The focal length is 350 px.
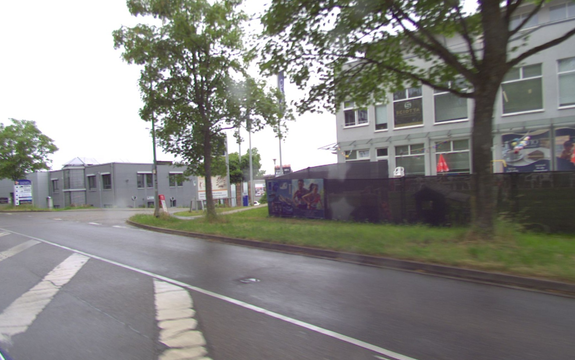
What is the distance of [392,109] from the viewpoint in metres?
23.6

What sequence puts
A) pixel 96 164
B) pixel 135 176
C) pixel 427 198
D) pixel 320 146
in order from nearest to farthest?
pixel 427 198
pixel 320 146
pixel 135 176
pixel 96 164

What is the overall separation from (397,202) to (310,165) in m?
7.60

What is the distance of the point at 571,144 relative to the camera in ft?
59.9

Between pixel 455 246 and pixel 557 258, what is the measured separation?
1.60 meters

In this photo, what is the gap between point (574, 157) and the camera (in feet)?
58.8

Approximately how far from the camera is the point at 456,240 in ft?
24.0

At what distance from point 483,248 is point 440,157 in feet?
52.1

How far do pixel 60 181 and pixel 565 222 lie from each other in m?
56.9

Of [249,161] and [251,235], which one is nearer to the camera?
[251,235]

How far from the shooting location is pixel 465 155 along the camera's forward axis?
21247 millimetres

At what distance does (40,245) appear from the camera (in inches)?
389

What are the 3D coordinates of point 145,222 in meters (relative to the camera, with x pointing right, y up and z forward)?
(-5.88, -1.72, 14.62)

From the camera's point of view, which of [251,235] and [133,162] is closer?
[251,235]

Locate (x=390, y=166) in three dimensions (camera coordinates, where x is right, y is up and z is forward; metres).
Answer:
(6.87, 0.87, 23.59)

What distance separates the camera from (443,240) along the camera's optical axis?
7.46 meters

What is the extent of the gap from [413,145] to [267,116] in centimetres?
1307

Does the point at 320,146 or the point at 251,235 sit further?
the point at 320,146

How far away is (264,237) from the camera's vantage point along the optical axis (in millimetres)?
9367

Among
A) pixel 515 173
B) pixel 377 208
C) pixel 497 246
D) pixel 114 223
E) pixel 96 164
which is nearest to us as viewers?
pixel 497 246

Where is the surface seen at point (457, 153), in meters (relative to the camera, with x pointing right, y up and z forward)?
(10.29, 1.55, 21.54)

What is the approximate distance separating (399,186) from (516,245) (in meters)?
6.48

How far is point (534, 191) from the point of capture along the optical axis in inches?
413
